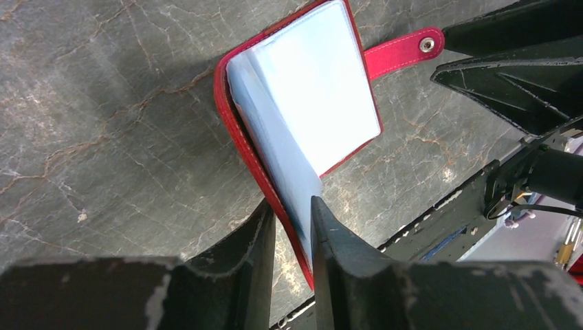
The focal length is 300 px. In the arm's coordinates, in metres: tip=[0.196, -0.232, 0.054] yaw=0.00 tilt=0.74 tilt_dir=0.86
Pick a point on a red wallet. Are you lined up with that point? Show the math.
Red wallet: at (418, 47)
Where the gripper would land, going straight down: (292, 203)
Gap right in the picture ≈ 0.116 m
Gap up in the picture ≈ 0.075 m
Picture right, in the arm's axes = (cos(yaw), sin(yaw)) = (cos(0.00), sin(0.00)) = (1.000, 0.000)
Picture up, in the arm's axes = (-sin(yaw), cos(yaw)) = (0.000, 1.000)
Move = gap right × picture right + gap up × picture up = 0.116 × (1.000, 0.000) + 0.075 × (0.000, 1.000) = (0.116, 0.075) m
New position = tip + move = (0.196, -0.232) + (0.116, 0.075) = (0.312, -0.157) m
Length of the move = √(0.116² + 0.075²) = 0.138 m
Lined up (within 0.02 m)? 0.138 ≥ 0.02, so no
